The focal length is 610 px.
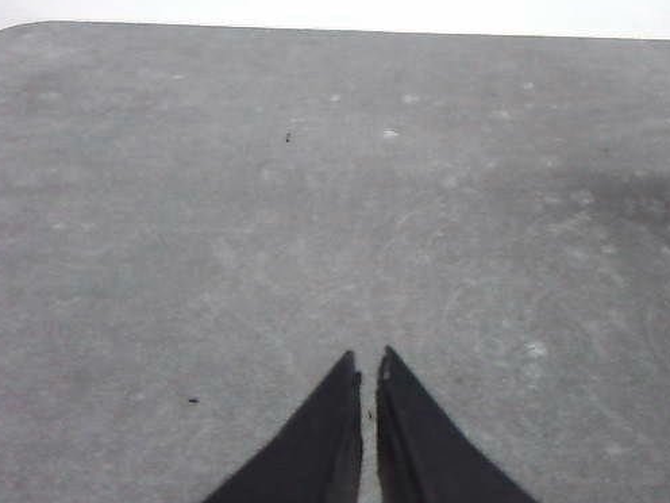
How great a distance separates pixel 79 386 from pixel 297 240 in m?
0.137

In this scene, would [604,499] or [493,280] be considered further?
[493,280]

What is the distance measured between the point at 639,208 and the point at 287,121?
0.879 ft

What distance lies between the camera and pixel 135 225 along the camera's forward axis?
0.369 meters

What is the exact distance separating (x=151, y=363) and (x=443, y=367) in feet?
0.424

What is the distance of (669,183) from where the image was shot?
407 mm

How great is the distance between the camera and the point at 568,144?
455 millimetres

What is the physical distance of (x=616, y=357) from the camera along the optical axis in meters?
0.277

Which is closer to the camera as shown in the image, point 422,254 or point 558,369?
point 558,369

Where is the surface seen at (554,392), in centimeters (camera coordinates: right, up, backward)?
(9.4, -6.0, -26.1)

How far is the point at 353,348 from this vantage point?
0.284 m

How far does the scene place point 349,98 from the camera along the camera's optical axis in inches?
20.83

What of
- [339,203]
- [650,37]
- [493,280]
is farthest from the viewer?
[650,37]

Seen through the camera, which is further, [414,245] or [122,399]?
[414,245]

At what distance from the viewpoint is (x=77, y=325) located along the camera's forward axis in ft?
0.983

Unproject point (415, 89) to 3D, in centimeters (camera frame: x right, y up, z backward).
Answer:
(7.2, 14.6, -54.5)

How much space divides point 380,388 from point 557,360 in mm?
192

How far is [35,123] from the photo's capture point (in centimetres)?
48.4

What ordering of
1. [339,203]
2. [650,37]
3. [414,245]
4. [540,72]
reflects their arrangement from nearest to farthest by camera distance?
[414,245] < [339,203] < [540,72] < [650,37]

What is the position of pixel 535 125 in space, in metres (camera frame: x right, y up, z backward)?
(0.162, 0.102, -0.483)

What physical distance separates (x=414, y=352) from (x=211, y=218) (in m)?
0.159

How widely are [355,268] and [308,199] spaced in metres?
0.078

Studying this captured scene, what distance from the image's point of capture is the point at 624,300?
30.9 centimetres
